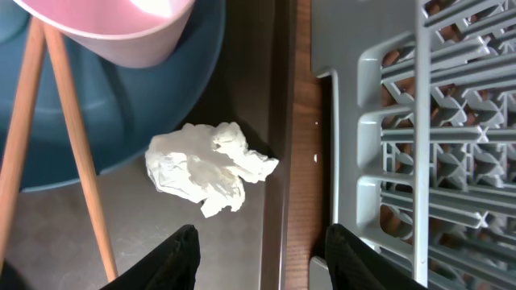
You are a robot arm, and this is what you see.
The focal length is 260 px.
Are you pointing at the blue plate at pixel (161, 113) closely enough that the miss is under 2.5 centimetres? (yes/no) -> no
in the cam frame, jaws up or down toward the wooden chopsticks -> up
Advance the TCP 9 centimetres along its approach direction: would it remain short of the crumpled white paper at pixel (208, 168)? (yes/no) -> no
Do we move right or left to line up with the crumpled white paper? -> left
